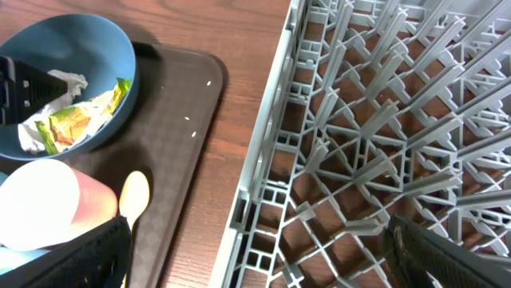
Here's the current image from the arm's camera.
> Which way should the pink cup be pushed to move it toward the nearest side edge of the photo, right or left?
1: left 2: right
1
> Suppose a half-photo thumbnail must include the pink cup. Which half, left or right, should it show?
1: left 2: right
1
